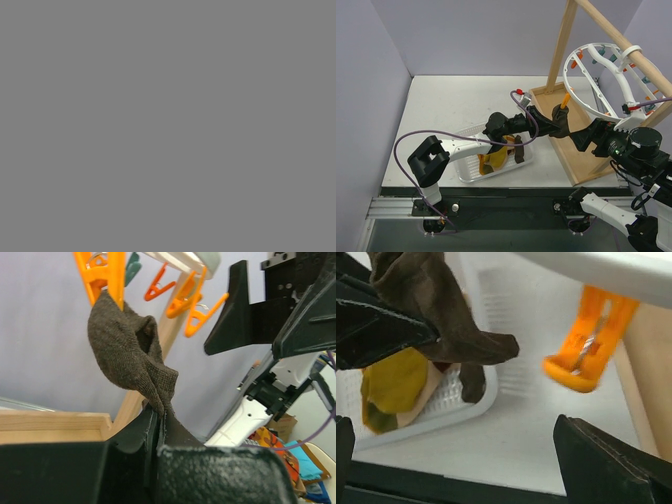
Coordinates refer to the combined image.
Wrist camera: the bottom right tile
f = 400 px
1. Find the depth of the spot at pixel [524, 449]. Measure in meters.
0.546 meters.
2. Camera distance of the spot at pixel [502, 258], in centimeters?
61.8 centimeters.
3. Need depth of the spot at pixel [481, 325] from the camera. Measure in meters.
0.490 meters.
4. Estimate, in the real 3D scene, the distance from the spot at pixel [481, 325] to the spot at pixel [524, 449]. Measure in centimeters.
18.0 centimeters.
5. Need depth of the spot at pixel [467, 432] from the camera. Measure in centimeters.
57.8 centimeters.
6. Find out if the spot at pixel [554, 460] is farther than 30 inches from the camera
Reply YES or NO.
NO.
